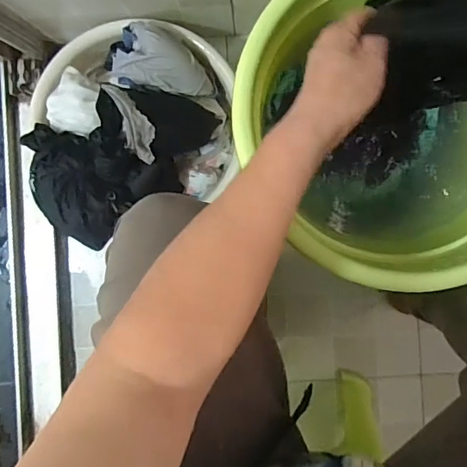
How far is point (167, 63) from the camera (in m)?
0.615
